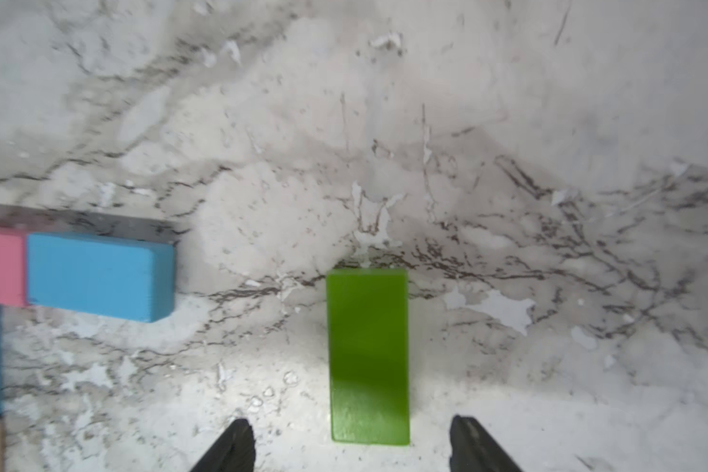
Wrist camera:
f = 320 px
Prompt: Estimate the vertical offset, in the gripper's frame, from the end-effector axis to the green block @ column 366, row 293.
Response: The gripper's vertical error to the green block @ column 366, row 293, expressed in its own frame, is 0.026 meters up.

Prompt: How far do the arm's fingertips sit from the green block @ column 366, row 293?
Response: Right now, the green block @ column 366, row 293 is 0.044 meters from the gripper tips.

